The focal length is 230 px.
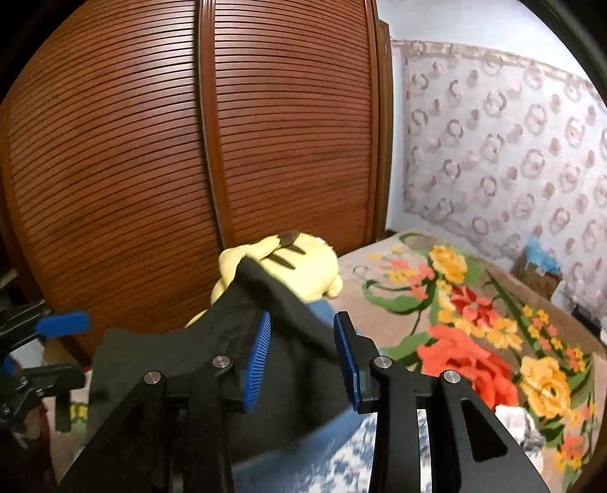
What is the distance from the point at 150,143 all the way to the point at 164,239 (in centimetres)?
31.3

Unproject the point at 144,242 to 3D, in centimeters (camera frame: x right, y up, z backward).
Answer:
(-49.7, 6.4, -64.9)

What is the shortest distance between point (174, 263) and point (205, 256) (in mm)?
118

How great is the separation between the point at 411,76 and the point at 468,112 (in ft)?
1.701

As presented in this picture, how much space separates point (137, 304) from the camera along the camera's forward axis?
698mm

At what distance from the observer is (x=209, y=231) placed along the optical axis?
0.794 m

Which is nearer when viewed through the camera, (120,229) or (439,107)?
(120,229)

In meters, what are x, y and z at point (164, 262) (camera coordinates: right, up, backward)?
(-0.457, -0.003, -0.720)

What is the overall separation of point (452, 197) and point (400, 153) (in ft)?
1.784

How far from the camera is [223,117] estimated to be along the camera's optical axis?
619mm

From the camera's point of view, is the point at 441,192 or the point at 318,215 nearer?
the point at 318,215

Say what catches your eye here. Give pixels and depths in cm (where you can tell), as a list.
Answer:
- floral blanket (474, 303): 68.2 cm
- pants (280, 300)
- slatted wooden wardrobe (189, 152): 63.4 cm

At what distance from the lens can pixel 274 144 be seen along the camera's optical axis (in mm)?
776

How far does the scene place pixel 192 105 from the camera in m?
0.568

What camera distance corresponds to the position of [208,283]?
0.865 meters

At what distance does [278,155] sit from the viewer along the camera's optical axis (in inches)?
31.68

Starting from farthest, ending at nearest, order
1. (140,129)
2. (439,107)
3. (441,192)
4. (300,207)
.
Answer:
(441,192) > (439,107) > (300,207) > (140,129)

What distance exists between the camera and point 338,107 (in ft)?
2.888
